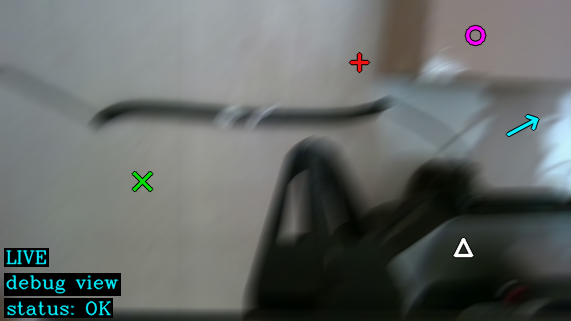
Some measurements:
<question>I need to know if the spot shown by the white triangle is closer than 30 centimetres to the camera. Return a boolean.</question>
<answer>False</answer>
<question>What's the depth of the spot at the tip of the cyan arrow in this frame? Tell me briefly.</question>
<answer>58.8 centimetres or so.</answer>
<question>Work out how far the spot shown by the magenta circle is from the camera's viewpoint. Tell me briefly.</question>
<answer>37.1 centimetres.</answer>
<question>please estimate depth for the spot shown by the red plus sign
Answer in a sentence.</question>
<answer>It's about 53.8 centimetres away.</answer>
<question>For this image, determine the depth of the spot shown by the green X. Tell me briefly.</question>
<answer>About 58.8 centimetres.</answer>
